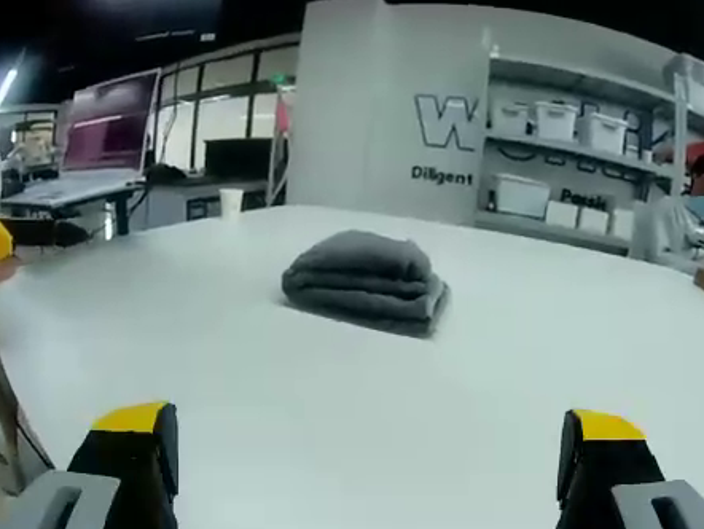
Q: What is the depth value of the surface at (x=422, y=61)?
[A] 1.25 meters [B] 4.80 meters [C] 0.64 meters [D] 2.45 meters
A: [D] 2.45 meters
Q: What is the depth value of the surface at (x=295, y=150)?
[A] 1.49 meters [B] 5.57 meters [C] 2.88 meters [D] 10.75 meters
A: [C] 2.88 meters
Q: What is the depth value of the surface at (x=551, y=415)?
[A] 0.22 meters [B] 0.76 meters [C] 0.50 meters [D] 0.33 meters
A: [A] 0.22 meters
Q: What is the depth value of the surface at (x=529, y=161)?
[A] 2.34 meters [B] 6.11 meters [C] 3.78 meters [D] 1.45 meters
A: [A] 2.34 meters
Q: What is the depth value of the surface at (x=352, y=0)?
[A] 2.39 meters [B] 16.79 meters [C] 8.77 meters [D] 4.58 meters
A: [A] 2.39 meters
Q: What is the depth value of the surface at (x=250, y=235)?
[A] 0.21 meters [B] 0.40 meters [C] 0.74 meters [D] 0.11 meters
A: [C] 0.74 meters
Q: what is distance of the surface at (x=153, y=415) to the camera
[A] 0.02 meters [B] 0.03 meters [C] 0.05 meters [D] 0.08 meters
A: [D] 0.08 meters
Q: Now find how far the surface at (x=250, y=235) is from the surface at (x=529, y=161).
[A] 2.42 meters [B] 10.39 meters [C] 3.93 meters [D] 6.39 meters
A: [A] 2.42 meters
